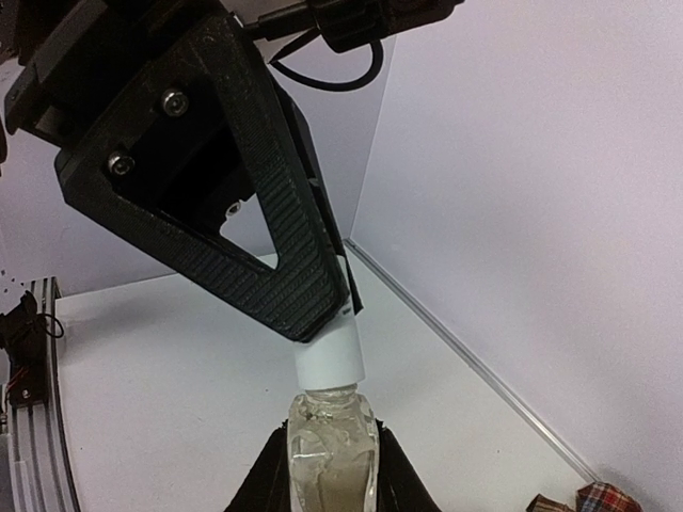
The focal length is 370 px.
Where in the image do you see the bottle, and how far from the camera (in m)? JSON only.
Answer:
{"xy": [331, 453], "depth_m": 0.070}

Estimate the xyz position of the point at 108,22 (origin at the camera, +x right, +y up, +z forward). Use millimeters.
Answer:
(-54, 56, 64)

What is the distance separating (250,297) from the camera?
0.082 metres

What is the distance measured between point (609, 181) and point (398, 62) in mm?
524

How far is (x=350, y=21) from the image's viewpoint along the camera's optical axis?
0.106m

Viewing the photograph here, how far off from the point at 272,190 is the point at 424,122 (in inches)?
28.87

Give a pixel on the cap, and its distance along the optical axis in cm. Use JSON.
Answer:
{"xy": [329, 357], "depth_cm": 8.3}

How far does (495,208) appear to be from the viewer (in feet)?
2.054

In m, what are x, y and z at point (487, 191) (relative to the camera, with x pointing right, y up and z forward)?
(0.284, 0.120, 0.634)

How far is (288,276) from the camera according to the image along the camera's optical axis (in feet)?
0.265

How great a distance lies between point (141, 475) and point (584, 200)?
76.1 centimetres

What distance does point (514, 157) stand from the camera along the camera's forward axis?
0.572m

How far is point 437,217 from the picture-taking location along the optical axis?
0.751 metres

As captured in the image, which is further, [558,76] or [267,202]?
[558,76]

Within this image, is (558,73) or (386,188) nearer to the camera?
(558,73)

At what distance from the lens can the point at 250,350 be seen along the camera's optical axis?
617 mm

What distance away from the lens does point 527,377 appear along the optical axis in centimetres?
61.1

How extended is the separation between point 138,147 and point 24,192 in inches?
25.68

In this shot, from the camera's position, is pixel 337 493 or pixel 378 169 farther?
pixel 378 169
